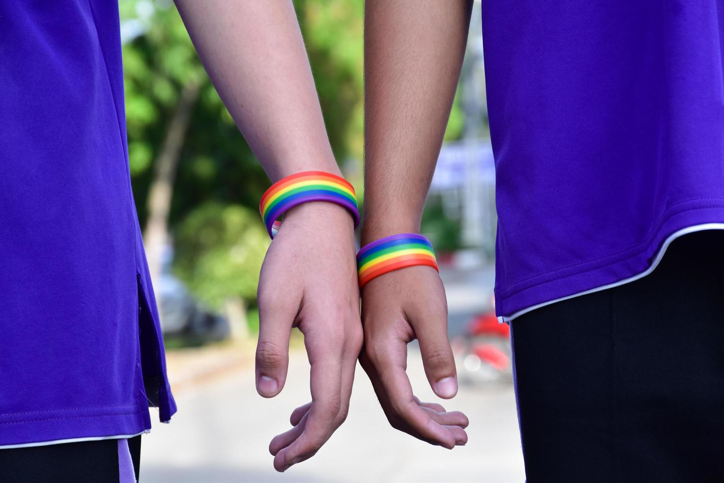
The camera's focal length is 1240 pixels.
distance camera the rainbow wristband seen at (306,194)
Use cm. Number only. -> 83
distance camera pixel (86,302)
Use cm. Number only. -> 73
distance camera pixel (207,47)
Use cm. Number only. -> 88
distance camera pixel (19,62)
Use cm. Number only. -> 74
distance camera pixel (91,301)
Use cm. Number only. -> 73
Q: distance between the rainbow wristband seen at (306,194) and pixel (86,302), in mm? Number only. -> 176
